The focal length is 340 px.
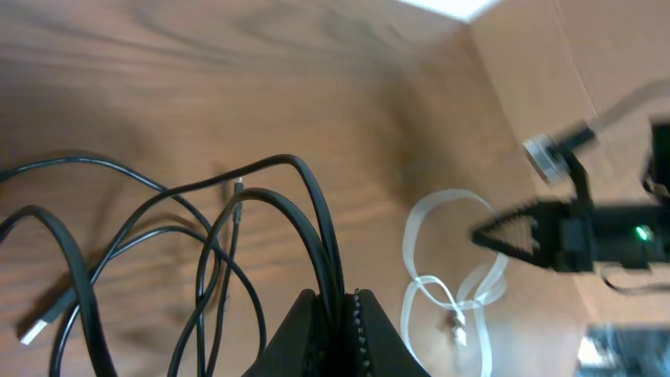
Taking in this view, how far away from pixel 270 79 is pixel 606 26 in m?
0.73

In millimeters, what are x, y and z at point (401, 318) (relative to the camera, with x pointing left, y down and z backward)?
(-72, 147, -383)

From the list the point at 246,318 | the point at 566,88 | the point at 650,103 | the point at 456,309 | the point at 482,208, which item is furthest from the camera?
the point at 566,88

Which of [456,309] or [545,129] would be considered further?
[545,129]

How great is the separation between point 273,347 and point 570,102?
0.90 metres

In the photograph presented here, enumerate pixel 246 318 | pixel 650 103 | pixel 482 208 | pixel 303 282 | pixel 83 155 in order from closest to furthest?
1. pixel 83 155
2. pixel 246 318
3. pixel 303 282
4. pixel 482 208
5. pixel 650 103

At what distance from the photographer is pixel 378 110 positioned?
1.562 ft

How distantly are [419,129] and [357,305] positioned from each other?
0.49 m

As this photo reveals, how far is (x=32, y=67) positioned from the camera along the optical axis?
222 millimetres

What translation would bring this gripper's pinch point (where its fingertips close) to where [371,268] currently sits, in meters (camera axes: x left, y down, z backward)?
(-0.038, 0.054, -0.280)

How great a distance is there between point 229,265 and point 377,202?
0.671 feet

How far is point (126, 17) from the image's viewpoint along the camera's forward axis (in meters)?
0.27

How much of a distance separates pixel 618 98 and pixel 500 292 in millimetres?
493

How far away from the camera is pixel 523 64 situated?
0.79 metres

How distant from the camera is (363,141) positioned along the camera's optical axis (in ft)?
1.42

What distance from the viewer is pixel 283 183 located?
0.33 metres

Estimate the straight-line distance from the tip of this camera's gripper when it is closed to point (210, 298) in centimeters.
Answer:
19.1

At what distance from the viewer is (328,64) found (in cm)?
43.3

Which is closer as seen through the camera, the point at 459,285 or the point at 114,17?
the point at 114,17

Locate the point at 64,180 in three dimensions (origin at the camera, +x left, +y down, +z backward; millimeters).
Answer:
(175, -5, -216)

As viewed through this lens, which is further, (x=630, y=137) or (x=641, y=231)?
(x=630, y=137)

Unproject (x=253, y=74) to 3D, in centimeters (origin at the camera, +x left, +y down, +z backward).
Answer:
(8.5, -11.7, -34.7)

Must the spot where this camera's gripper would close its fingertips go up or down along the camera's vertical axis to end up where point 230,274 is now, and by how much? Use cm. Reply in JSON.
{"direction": "down", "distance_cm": 3.5}

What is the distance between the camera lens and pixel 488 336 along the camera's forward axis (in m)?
0.49

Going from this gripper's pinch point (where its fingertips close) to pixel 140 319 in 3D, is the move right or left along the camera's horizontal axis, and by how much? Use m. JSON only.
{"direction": "left", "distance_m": 0.128}

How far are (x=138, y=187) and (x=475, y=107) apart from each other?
0.68 metres

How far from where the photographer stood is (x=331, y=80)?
1.399 ft
